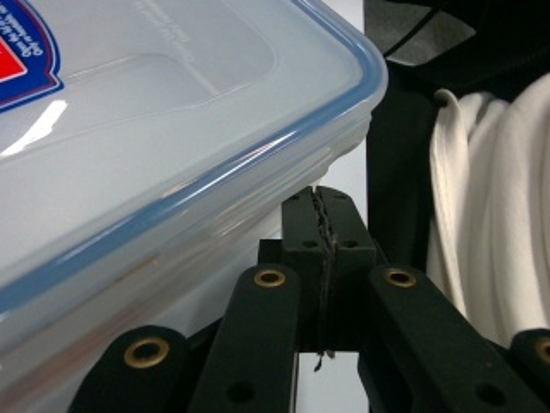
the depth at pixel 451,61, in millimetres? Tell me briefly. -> Looking through the camera, pixel 451,61 is about 314 millimetres away.
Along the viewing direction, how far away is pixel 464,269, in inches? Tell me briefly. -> Seen from the camera, pixel 464,269 lies at a depth of 7.4 inches.
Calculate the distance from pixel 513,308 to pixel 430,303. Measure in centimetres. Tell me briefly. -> The straight-line distance between pixel 513,308 and pixel 430,303 is 12.6 centimetres.
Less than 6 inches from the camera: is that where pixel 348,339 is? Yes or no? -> Yes.
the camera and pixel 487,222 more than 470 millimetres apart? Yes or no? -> No.
